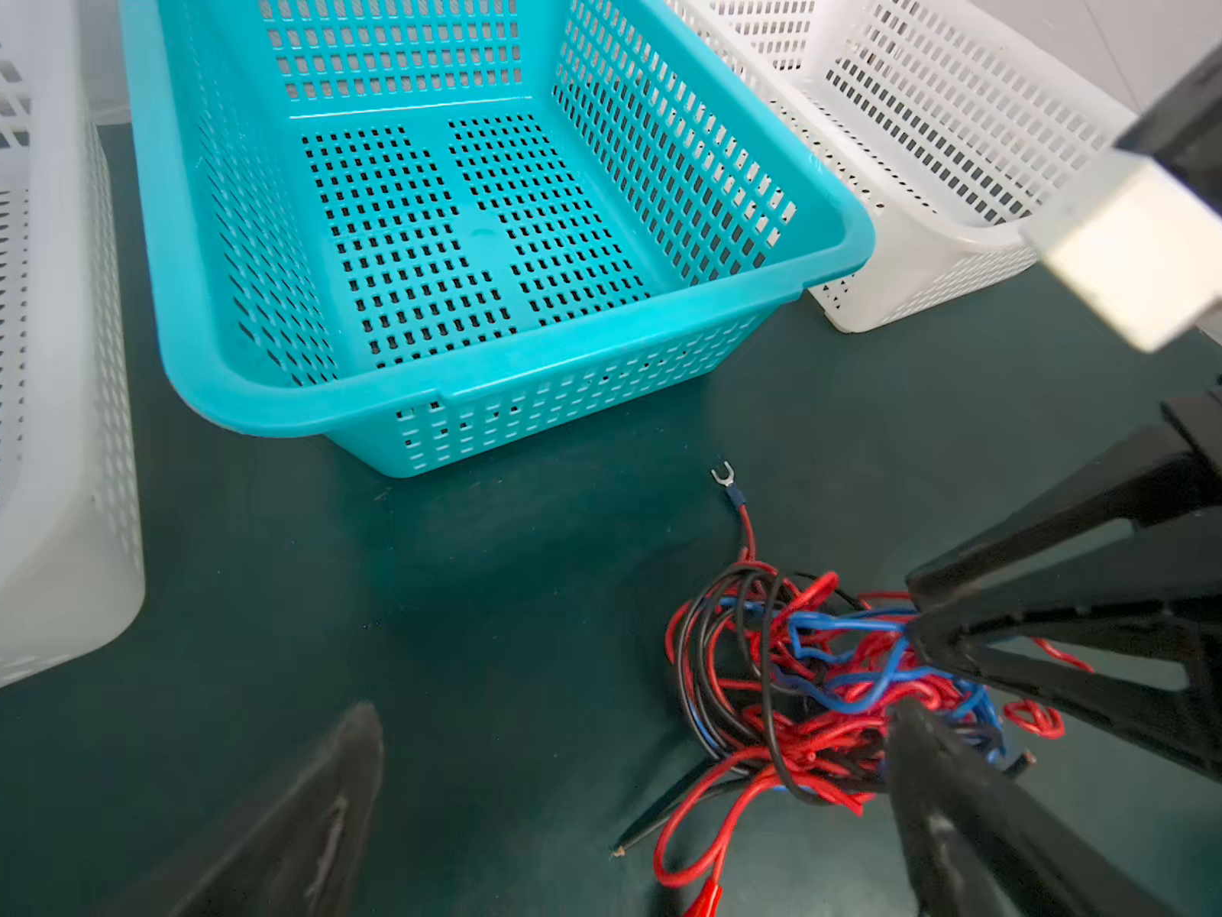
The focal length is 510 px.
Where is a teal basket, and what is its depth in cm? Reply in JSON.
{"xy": [483, 212], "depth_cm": 34.1}
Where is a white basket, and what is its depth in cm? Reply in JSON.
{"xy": [25, 581], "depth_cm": 10.7}
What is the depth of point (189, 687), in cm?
18.7
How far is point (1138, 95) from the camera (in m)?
0.454
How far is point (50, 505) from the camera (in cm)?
11.2
